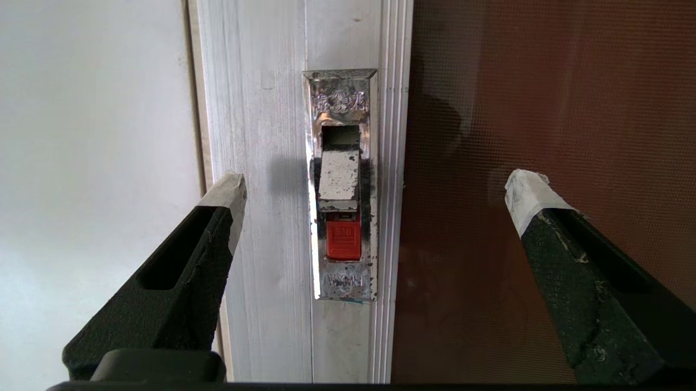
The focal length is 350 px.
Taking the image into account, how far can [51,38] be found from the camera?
1.062 feet

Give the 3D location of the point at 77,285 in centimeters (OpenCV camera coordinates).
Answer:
(-31.4, 10.5, 40.3)

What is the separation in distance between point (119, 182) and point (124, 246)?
75 millimetres

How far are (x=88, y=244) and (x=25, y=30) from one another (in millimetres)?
217

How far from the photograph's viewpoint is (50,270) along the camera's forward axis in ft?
1.308

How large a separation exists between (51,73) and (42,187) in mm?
121

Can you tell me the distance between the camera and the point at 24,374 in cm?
44.2

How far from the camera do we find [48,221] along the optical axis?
0.381 meters

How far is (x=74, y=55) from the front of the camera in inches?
12.89

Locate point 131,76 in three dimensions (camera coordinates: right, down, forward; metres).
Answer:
(-0.206, -0.112, 0.331)

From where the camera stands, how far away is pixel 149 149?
13.84 inches

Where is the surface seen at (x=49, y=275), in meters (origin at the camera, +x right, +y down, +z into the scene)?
(-0.344, 0.092, 0.401)

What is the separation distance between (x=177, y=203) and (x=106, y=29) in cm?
17.2

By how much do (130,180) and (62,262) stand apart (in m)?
0.138

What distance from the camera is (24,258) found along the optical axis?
395 millimetres

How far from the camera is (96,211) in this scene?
37.5cm

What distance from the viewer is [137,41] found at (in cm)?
32.0

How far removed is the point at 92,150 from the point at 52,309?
211mm
